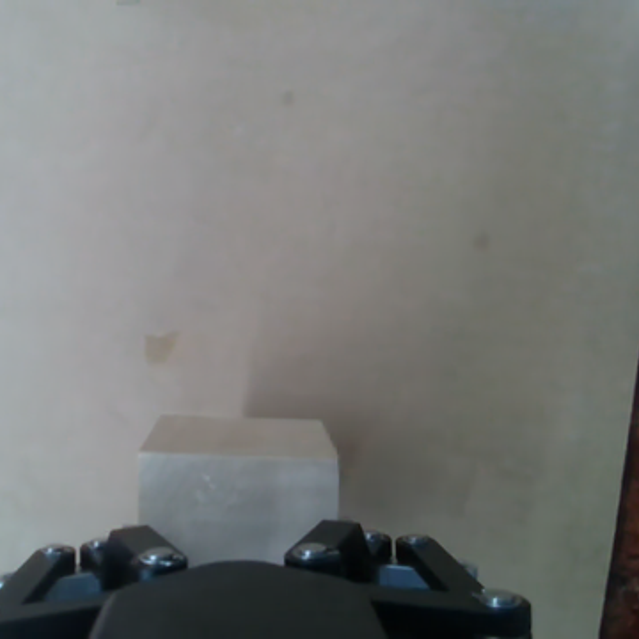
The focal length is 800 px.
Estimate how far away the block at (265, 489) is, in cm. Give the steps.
Real span ≈ 4.6 cm
Endpoints: (137, 489), (338, 489)
Span in pixels = 338 - 137 = 201 px
Depth = focal length · real span / span in pixels = 800 · 4.6 / 201 = 18.3 cm
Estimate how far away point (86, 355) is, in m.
0.320
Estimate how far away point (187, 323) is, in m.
0.317
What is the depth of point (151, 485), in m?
0.183
